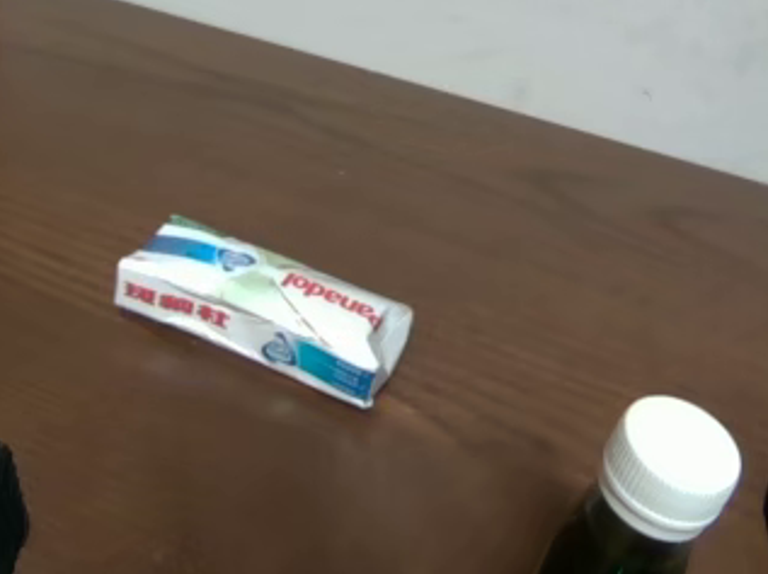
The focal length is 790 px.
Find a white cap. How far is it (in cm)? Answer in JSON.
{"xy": [669, 458], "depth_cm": 18.3}
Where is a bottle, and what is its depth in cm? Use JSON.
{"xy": [616, 560], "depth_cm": 19.1}
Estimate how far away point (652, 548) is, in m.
0.186
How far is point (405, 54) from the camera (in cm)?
61.2
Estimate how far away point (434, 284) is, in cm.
41.2
